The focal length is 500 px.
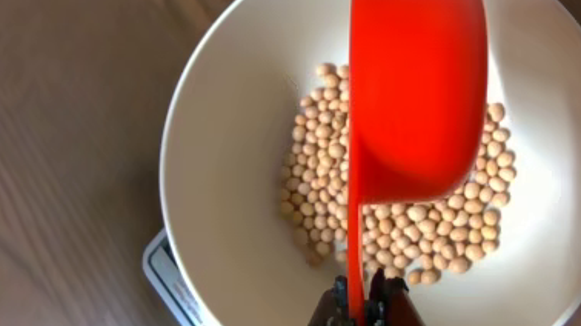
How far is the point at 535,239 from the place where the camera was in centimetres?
19.3

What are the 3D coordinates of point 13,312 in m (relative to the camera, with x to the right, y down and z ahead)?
(-0.176, 0.096, 0.345)

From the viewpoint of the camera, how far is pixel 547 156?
193 millimetres

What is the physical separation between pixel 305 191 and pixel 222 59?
0.07 metres

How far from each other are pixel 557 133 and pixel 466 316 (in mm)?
80

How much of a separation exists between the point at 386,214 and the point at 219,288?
8.2 centimetres

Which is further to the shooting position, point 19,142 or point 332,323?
point 19,142

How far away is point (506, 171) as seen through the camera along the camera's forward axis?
213mm

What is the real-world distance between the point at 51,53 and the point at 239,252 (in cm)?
23.4

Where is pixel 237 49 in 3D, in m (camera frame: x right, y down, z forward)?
(-0.022, -0.048, 0.215)

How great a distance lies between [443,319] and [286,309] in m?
0.06

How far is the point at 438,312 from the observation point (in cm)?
20.4

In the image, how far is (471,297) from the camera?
0.20m

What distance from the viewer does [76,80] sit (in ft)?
1.16

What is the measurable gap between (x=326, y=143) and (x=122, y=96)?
16.2 cm

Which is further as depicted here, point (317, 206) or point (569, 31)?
point (317, 206)

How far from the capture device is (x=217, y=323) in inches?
7.26

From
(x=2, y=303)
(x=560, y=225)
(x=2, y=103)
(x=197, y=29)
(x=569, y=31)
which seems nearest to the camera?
(x=569, y=31)

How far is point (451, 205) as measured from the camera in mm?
219

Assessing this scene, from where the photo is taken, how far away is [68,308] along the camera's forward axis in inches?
13.02

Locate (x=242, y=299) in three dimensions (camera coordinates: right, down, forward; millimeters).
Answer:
(-18, 53, 200)

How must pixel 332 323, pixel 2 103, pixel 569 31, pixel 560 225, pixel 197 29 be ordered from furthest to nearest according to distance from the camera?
pixel 2 103 > pixel 197 29 > pixel 560 225 > pixel 569 31 > pixel 332 323

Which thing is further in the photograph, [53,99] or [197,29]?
[53,99]
